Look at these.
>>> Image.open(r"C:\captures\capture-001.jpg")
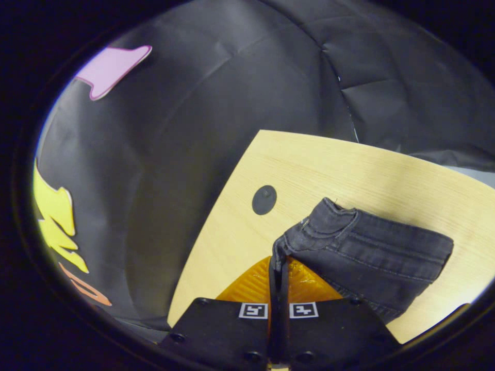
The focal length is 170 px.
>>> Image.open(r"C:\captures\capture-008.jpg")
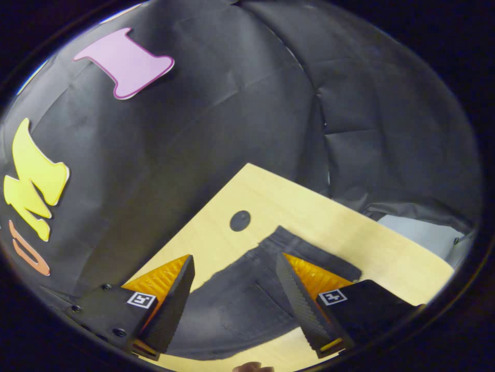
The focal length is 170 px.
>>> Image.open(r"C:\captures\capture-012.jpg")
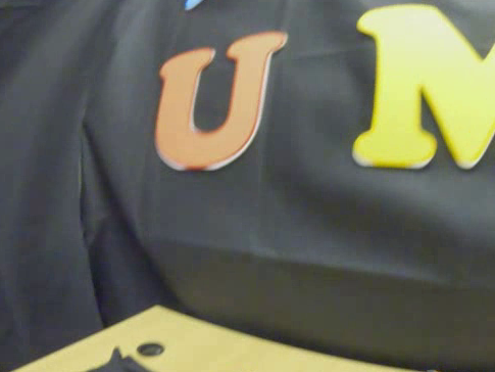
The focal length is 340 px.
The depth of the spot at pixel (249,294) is 23in.
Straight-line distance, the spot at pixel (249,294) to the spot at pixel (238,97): 17in.
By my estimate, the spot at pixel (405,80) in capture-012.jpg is 16in from the camera.
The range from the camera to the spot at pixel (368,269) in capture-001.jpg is 4in.
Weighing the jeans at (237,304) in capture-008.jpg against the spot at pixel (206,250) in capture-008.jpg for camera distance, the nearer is the jeans at (237,304) in capture-008.jpg.
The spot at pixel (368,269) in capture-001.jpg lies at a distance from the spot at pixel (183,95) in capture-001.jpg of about 16in.
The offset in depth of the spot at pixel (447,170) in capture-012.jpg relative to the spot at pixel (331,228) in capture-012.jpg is -4in.
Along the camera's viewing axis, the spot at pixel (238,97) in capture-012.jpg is 24in out.
